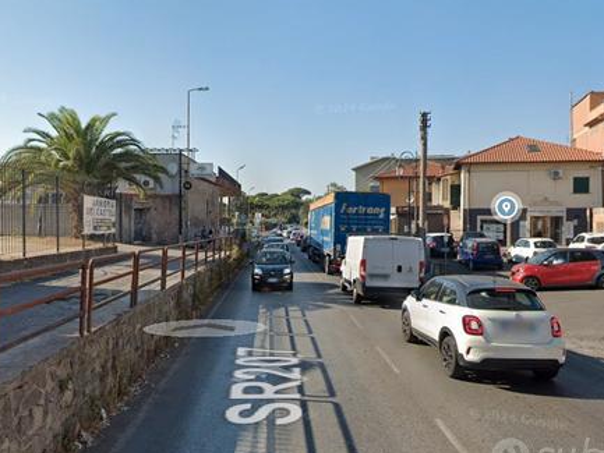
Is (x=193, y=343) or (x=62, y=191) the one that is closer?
(x=193, y=343)

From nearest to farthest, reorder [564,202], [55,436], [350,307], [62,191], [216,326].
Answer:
1. [55,436]
2. [216,326]
3. [350,307]
4. [62,191]
5. [564,202]

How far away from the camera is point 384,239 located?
57.5 ft

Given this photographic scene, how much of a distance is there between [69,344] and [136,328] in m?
2.76

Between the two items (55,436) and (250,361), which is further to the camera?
(250,361)

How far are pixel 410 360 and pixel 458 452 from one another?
404cm

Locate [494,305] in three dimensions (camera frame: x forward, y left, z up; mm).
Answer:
(8557, -2756, -1134)

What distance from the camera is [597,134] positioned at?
4891 centimetres

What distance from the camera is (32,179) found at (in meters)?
20.7

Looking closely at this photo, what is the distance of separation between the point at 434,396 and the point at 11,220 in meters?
12.6

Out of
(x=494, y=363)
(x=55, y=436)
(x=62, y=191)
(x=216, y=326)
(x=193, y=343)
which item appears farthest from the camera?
(x=62, y=191)

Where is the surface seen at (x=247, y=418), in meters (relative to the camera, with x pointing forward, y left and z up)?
(6.39, 0.60, -2.10)

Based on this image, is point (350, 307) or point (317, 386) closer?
point (317, 386)

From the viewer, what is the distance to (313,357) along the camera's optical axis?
31.4 ft

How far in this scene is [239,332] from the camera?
12002 mm

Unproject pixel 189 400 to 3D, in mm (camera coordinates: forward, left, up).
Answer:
(7064, 1382, -2118)

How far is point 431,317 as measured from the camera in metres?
9.76

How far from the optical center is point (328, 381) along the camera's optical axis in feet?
26.5

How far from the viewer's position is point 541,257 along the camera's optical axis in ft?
73.6

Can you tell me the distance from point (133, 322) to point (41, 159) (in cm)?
1864

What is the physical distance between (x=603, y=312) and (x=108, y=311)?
13594 mm

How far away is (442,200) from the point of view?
5455 cm

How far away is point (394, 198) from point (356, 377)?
57137 mm
